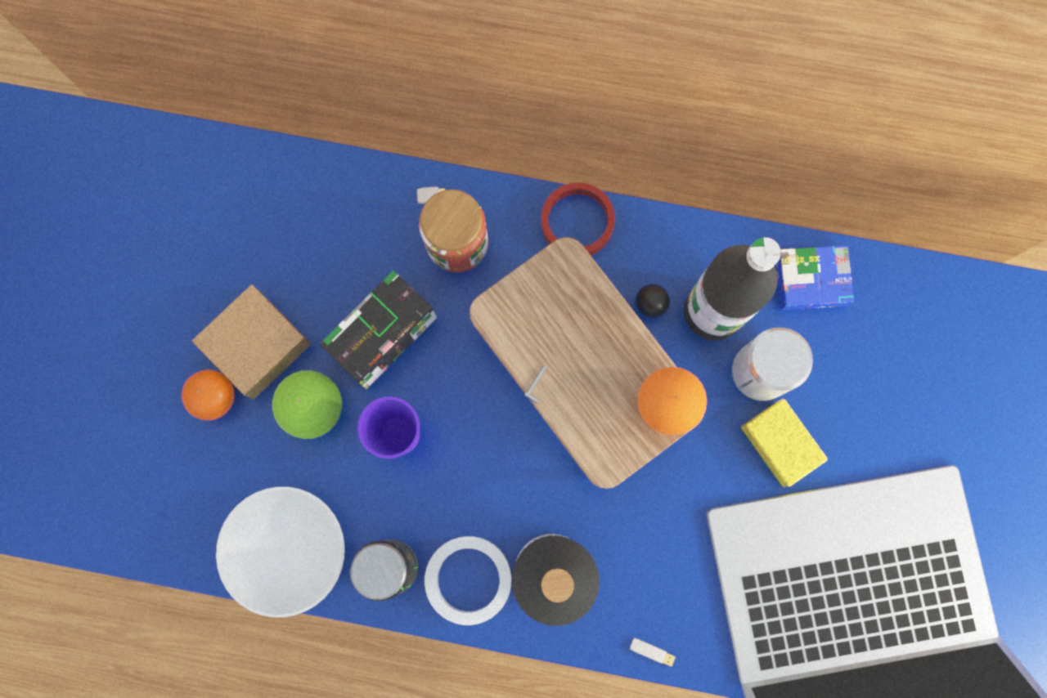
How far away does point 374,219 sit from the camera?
137.5 centimetres

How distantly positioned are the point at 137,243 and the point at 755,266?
0.79 meters

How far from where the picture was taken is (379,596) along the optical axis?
46.72 inches

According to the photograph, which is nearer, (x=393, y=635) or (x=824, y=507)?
(x=824, y=507)

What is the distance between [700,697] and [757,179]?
41.63 inches

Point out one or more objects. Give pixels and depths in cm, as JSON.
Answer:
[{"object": "jar", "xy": [454, 230], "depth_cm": 125.5}]

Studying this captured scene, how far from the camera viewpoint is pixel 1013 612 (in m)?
1.29

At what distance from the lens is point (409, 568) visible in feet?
3.97

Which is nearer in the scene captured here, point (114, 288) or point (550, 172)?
point (114, 288)

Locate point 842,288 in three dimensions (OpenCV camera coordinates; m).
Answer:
(0.395, -0.074, 1.327)

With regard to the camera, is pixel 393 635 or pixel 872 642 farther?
pixel 393 635

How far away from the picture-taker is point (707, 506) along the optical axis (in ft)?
4.31

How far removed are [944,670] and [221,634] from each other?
4.738 feet

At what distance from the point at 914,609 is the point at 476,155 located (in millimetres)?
1012

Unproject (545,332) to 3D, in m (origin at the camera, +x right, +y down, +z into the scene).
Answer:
(0.025, -0.020, 1.254)

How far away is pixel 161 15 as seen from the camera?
4.919 feet

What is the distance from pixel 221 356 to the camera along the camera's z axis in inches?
51.17

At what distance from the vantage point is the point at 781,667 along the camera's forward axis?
127.2 cm
